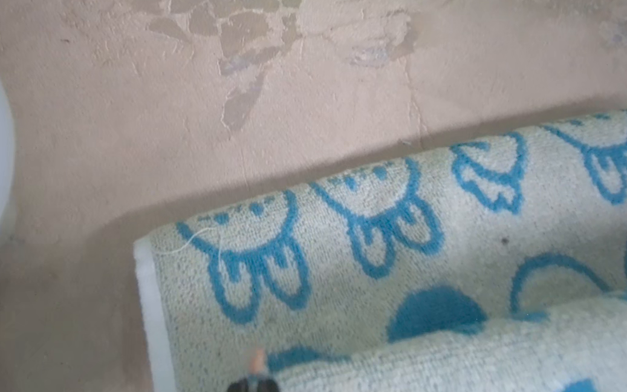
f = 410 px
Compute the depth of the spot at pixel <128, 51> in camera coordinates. 0.188 m
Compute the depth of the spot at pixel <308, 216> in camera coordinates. 0.172 m
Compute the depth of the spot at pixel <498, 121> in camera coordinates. 0.228 m
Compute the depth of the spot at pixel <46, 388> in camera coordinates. 0.161 m
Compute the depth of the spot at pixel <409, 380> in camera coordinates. 0.140 m
